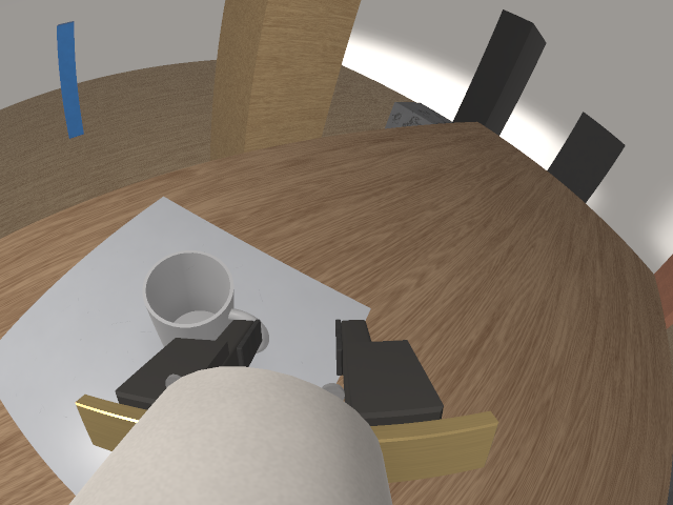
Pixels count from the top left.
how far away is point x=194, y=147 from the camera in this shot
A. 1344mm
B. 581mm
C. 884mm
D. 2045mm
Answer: D.
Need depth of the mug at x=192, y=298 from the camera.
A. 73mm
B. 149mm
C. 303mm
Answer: C.
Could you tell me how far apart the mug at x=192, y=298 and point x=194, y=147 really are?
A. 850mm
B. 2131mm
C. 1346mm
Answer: B.
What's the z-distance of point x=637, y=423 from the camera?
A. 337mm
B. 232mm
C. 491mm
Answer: A.
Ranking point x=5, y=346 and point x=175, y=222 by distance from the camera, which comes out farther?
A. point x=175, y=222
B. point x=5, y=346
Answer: A.
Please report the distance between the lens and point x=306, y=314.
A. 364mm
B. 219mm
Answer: A.
